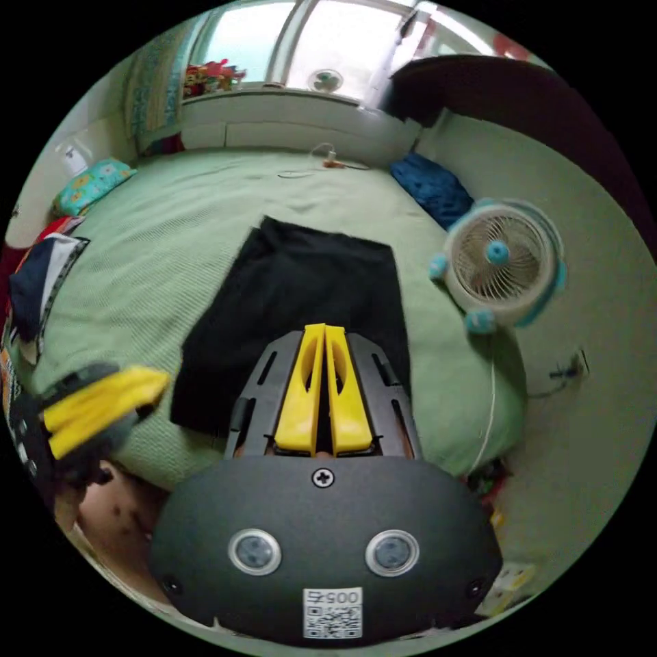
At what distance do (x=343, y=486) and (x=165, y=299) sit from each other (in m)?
0.365

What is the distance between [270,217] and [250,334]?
297 millimetres

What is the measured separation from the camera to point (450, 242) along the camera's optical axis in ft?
1.229

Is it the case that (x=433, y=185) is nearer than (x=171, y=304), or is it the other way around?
(x=171, y=304)

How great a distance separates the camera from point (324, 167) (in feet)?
2.530

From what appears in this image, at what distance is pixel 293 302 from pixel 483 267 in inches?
15.62

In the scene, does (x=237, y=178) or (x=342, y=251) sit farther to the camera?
(x=237, y=178)

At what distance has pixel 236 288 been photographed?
26.1 cm

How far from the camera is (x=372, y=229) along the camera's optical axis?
1.588 ft

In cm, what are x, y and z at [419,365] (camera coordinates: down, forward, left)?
(5.8, 29.5, -15.0)

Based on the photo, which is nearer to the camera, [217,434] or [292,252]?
[217,434]

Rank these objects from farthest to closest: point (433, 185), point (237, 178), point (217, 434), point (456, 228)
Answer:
point (433, 185) → point (237, 178) → point (456, 228) → point (217, 434)

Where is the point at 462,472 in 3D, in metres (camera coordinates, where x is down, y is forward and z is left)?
(0.251, 0.233, -0.236)

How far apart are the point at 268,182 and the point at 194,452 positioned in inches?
31.29

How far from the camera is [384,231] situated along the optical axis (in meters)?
0.496

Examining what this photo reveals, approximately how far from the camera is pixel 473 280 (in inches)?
13.45

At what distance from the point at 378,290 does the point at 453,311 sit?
0.195 meters

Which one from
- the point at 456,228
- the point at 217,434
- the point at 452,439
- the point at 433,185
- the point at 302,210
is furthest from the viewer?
the point at 433,185

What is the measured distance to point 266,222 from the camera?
36.0 centimetres

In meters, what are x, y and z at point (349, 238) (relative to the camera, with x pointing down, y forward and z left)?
(-0.217, 0.416, -0.046)

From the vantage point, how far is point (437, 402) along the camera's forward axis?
0.270 m

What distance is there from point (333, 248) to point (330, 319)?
0.181 metres

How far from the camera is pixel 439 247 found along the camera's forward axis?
542 millimetres
